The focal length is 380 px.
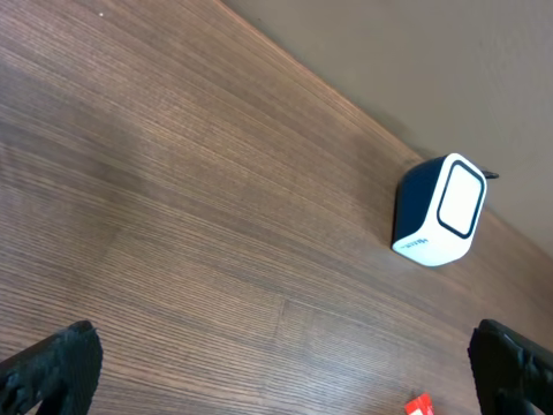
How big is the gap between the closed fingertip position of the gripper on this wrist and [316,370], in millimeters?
293

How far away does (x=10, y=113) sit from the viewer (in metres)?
0.274

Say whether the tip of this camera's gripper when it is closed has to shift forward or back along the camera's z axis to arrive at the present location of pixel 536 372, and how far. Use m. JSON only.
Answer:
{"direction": "back", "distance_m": 0.026}

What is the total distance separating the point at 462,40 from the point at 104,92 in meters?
0.366

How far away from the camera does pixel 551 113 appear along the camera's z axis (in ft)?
1.473

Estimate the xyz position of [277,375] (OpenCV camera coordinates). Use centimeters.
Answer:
(0.1, 15.1, 33.4)

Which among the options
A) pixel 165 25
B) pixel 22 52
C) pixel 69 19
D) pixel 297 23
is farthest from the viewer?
pixel 297 23

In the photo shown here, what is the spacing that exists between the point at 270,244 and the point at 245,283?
4.6 cm

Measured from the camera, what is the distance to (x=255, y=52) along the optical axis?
16.77 inches

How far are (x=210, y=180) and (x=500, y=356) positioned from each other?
29.7cm

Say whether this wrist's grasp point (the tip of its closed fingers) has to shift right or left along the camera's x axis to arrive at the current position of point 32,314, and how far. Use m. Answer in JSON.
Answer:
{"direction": "left", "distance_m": 0.163}

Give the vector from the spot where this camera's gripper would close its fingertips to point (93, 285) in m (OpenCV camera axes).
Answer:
(-0.134, 0.023, 0.179)

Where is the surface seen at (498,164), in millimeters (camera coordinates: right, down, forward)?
(330, -64, 545)

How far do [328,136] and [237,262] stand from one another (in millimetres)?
203

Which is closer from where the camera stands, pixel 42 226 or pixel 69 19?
pixel 42 226

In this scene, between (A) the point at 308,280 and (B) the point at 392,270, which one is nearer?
(A) the point at 308,280

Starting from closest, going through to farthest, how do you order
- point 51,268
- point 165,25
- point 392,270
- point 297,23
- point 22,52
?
point 51,268
point 22,52
point 165,25
point 297,23
point 392,270

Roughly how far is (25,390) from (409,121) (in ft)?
1.724

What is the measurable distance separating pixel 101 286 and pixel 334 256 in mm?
234

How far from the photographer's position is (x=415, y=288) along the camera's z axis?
0.471 meters

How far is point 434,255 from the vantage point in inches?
18.19

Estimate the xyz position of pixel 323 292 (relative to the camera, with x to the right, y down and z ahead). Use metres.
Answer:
(0.049, 0.088, 0.388)

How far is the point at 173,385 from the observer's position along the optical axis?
28.5cm

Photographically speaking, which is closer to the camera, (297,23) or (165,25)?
(165,25)

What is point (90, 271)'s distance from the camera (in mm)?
275

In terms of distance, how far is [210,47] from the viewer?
0.391 meters

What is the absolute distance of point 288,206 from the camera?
393mm
